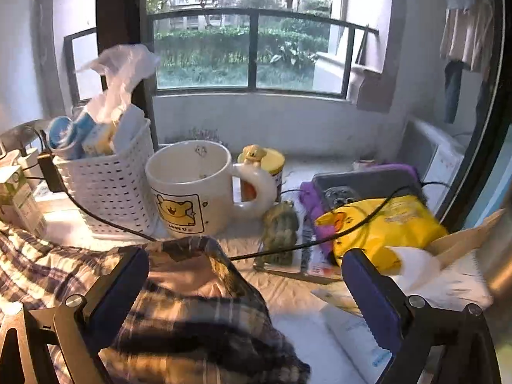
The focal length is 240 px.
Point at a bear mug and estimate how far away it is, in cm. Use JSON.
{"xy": [193, 185], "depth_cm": 21.9}
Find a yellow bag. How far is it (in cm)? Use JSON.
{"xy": [383, 228], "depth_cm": 17.1}
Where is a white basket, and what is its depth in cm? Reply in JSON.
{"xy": [108, 181], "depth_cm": 20.6}
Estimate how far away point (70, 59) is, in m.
1.381
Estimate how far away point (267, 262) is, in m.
0.223
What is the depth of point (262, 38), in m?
1.539
